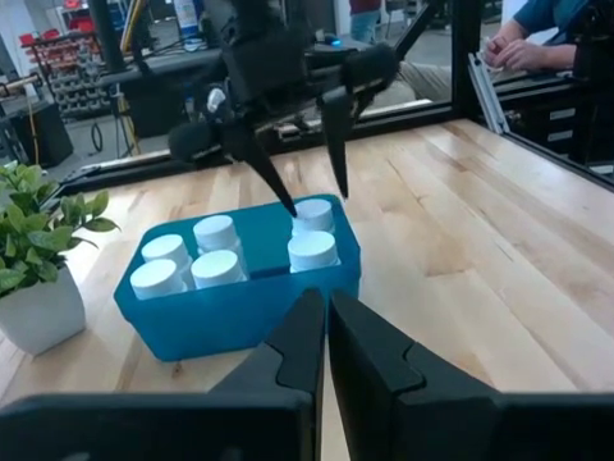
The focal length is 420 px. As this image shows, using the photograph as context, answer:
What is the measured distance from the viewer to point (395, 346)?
2.87 inches

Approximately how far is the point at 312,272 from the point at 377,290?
0.297 ft

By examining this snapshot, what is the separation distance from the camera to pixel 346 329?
0.082 meters

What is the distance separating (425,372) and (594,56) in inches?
37.84

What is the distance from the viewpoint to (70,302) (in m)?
0.364

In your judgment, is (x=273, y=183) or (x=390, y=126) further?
(x=390, y=126)

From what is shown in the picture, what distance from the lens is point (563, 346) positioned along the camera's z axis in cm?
28.9

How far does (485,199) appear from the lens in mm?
500

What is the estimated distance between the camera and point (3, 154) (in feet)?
10.942

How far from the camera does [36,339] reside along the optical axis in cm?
35.1

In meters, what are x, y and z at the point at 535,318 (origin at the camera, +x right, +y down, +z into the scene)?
(0.170, 0.065, 0.314)

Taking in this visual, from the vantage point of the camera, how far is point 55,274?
1.066 ft

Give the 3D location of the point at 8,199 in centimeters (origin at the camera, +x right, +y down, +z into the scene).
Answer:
(-23.8, -2.5, 31.5)

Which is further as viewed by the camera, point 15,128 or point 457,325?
point 15,128

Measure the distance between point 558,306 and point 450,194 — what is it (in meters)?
0.231

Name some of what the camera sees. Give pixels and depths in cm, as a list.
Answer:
- white pot [42,313]: 34.4 cm

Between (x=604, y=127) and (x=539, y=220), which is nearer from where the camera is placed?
(x=539, y=220)

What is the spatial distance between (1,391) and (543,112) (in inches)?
37.17
